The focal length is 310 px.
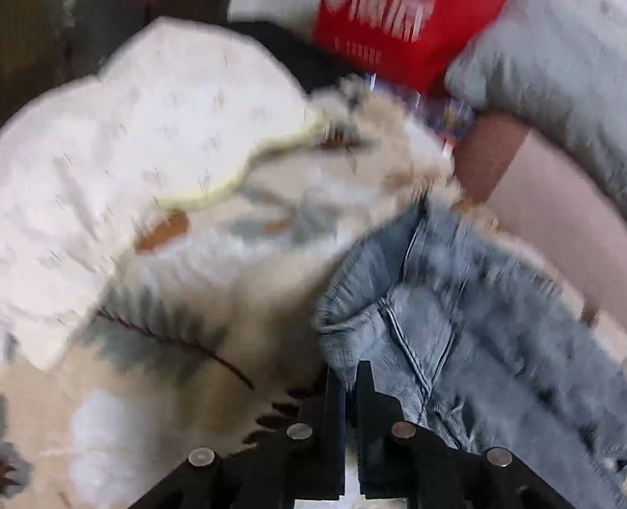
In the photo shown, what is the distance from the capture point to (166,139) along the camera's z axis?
0.28 metres

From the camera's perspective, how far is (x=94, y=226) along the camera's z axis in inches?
8.56

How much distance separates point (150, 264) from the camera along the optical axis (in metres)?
0.24

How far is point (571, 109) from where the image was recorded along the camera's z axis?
0.33 meters

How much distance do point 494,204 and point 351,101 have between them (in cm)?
30.9

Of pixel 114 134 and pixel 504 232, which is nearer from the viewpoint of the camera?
pixel 114 134

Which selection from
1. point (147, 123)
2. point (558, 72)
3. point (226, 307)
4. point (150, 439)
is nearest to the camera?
point (150, 439)

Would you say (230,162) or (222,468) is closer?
(222,468)

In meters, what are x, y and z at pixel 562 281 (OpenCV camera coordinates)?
(0.435, 0.035, 0.418)

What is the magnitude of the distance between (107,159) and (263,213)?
0.557 ft

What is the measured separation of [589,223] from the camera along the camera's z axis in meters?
0.39

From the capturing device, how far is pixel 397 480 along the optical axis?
58 millimetres

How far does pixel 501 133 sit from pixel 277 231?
1.401 feet

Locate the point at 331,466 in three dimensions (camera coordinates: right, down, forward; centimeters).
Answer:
(0.3, 5.2, 6.4)

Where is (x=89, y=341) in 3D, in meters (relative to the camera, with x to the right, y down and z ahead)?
(-0.167, 0.057, 0.179)

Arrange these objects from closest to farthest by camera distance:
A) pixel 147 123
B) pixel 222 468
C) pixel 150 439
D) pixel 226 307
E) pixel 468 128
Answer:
pixel 222 468 < pixel 150 439 < pixel 226 307 < pixel 147 123 < pixel 468 128

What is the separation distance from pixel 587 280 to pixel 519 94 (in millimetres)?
363

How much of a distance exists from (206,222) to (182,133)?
4.00 inches

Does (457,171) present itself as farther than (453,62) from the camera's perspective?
Yes

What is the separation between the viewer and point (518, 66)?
13.71 inches

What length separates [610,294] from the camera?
1.295 ft

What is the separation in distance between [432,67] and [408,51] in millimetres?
52

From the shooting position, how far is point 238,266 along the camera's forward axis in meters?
0.26
